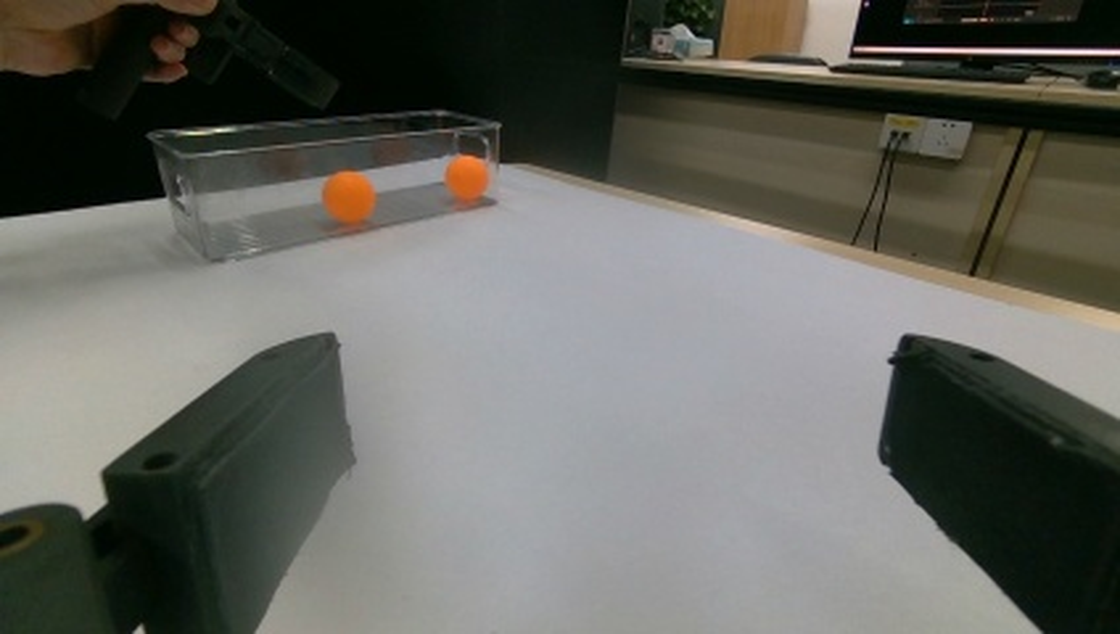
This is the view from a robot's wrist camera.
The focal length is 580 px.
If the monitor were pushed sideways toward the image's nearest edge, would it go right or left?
right
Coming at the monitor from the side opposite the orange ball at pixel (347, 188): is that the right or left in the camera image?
right
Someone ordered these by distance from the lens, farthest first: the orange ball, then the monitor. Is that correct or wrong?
wrong
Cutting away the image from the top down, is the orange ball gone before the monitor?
no
